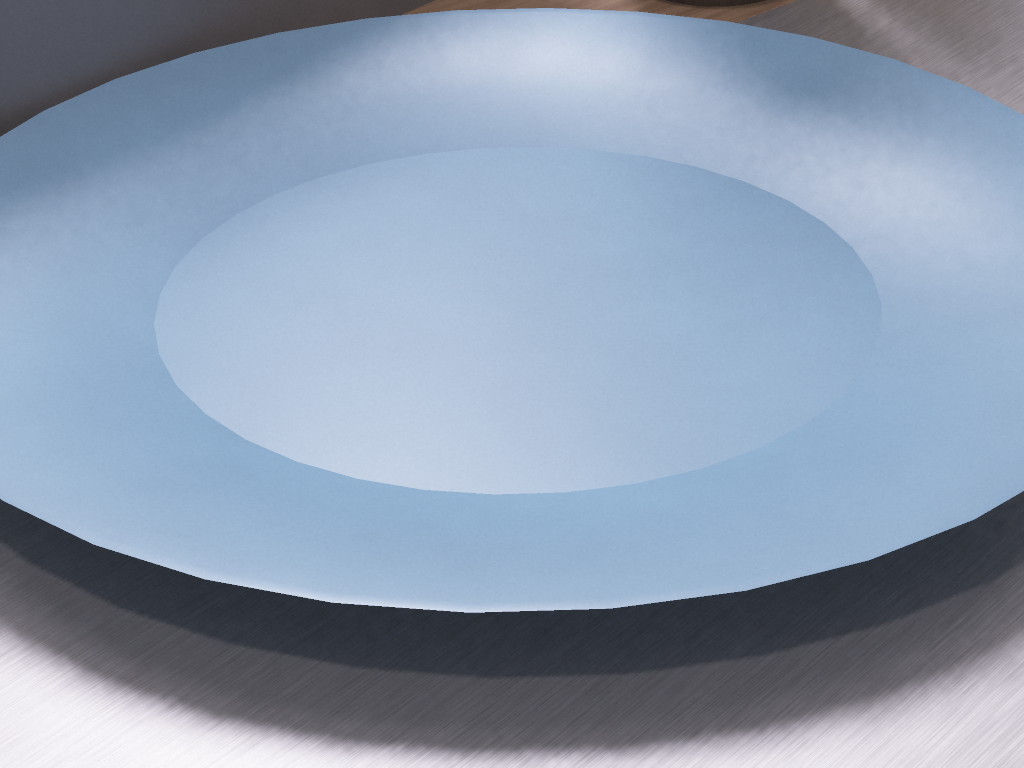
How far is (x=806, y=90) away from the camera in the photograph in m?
0.62

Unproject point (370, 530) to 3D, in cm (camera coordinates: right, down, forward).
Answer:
(-2.5, 2.6, 45.7)

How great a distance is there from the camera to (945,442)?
478mm

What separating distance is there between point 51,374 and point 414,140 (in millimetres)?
138

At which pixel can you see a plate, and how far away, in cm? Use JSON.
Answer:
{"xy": [513, 310], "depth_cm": 54.3}

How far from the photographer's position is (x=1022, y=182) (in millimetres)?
570

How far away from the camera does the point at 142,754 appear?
0.42 meters

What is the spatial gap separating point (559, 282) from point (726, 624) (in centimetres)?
12.4

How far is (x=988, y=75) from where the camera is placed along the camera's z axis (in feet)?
2.16

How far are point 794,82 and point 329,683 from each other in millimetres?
243

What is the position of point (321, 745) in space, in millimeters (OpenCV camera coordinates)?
(-31, 60, 423)

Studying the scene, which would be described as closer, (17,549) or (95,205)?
(17,549)

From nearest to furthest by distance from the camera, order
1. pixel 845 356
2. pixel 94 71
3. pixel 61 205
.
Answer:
pixel 845 356
pixel 61 205
pixel 94 71

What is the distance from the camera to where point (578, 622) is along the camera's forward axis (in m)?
0.45

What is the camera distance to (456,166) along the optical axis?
0.60m

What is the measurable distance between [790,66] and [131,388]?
20.1cm

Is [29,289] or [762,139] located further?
[762,139]

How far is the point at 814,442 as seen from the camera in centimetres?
49.0
